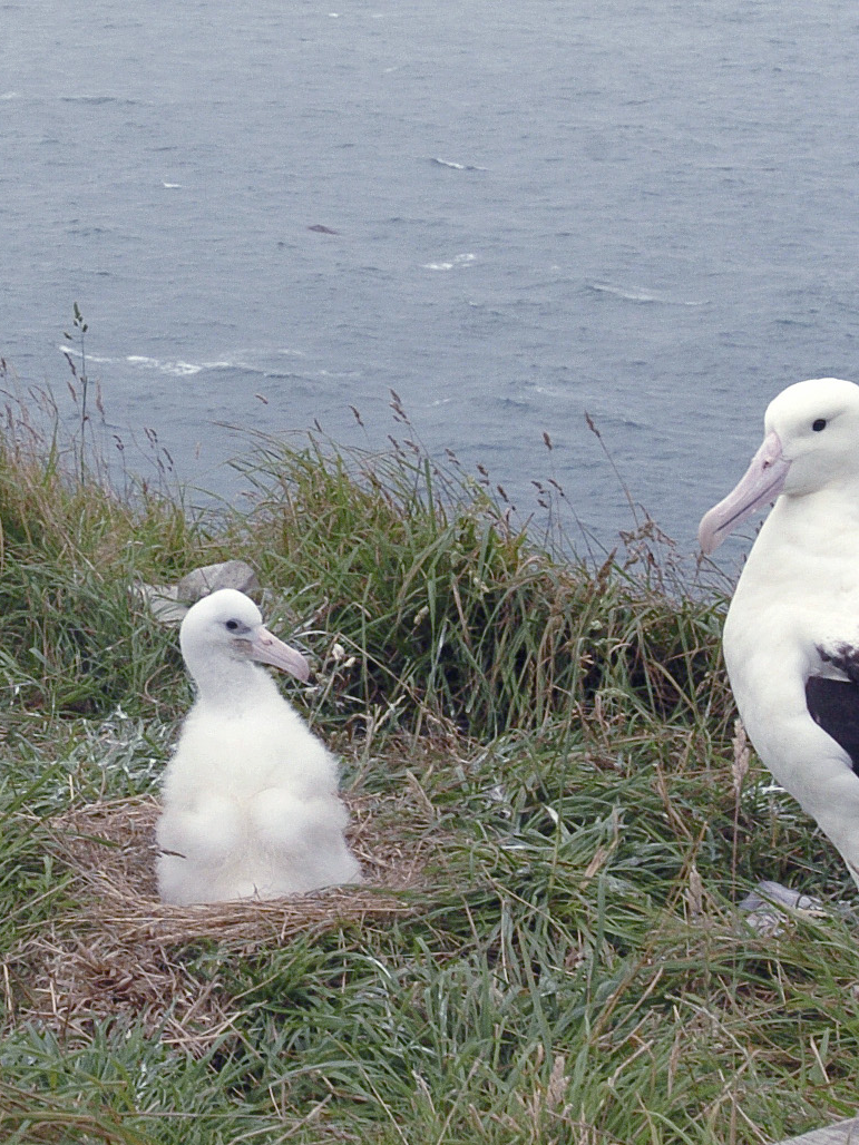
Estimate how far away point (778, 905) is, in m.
3.77
